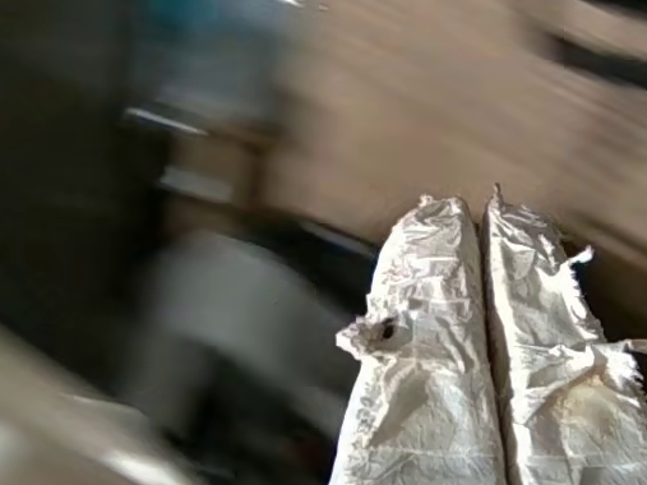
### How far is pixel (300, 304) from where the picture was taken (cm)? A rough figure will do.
54 cm.

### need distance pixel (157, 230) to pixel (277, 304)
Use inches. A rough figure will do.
21 in.

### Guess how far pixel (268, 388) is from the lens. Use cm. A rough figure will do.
59 cm.

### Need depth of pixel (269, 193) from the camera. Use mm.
946 mm.

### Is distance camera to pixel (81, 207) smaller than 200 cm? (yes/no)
Yes.

